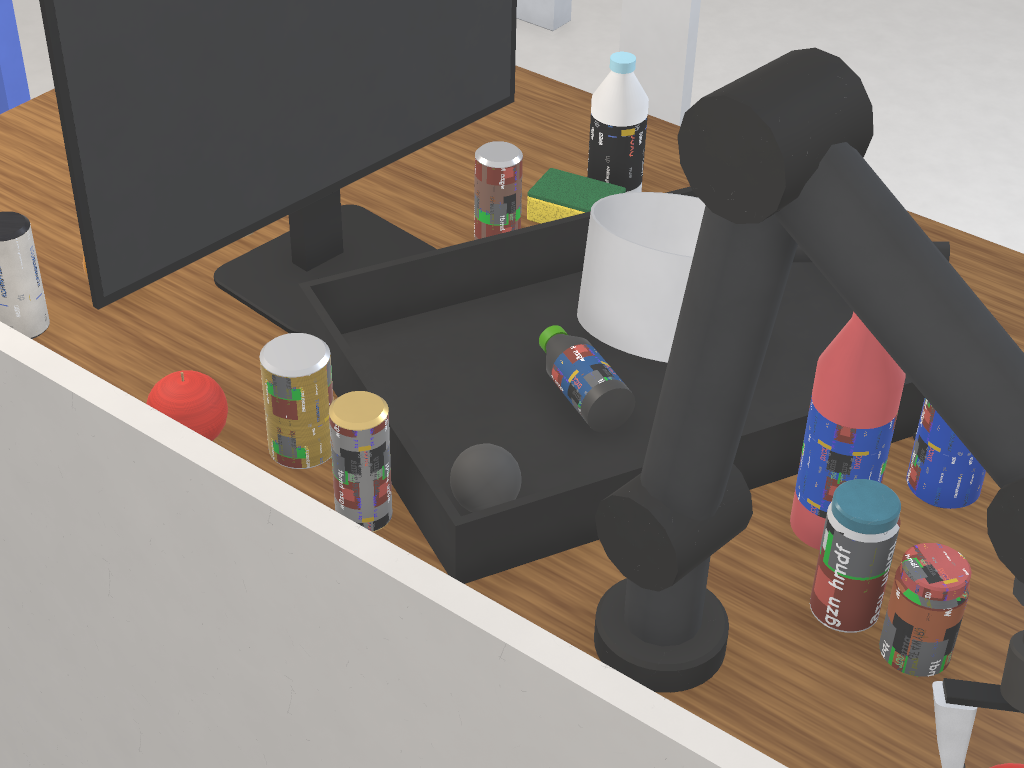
the monitor at column 258, row 128 or the surface at column 262, row 723 nearer to camera
a: the monitor at column 258, row 128
b: the surface at column 262, row 723
b
Does the bottle at column 845, row 424 appear closer to the camera than the surface at column 443, row 315 in this picture?
a: Yes
b: No
a
farther from camera: the surface at column 1017, row 118 or the surface at column 928, row 258?
a: the surface at column 928, row 258
b: the surface at column 1017, row 118
b
is the camera less than 58 cm away from the can at column 361, row 458
a: No
b: Yes
a
What's the camera depth reading for the surface at column 167, row 645?
a: 71 cm
b: 110 cm
c: 169 cm
d: 46 cm
b
Is the surface at column 924, row 557 out past 60 cm from the camera?
a: Yes
b: No
a
